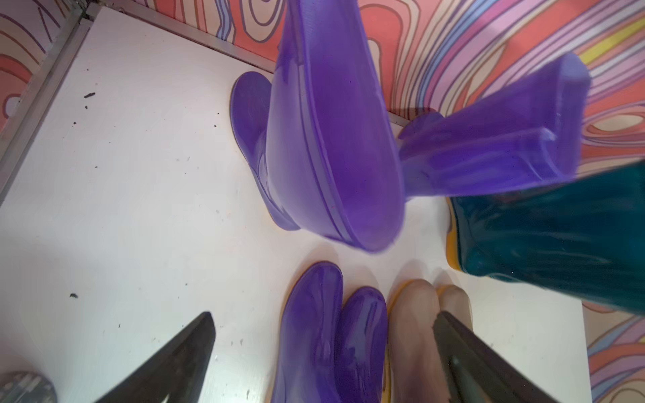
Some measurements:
Query: How far the fingers are from the purple boot near (361, 332)? Report lengths in m.
Result: 0.274 m
